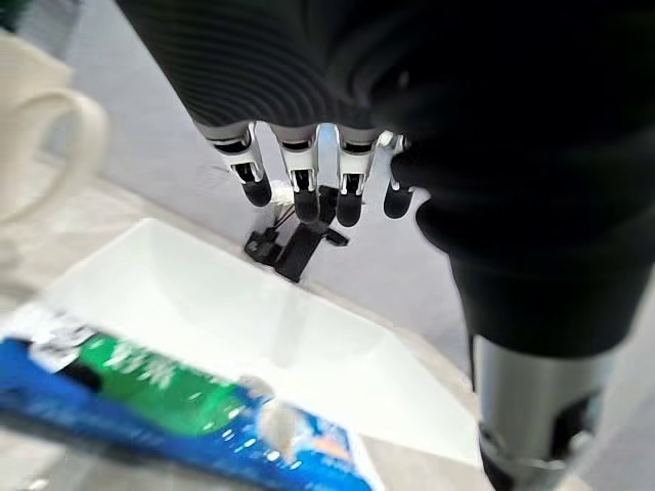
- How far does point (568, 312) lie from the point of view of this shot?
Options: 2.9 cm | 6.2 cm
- 6.2 cm
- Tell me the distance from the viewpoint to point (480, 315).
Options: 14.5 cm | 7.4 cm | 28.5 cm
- 7.4 cm
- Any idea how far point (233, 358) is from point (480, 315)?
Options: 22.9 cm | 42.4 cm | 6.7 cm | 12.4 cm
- 42.4 cm
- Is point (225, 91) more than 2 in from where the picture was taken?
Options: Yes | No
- Yes
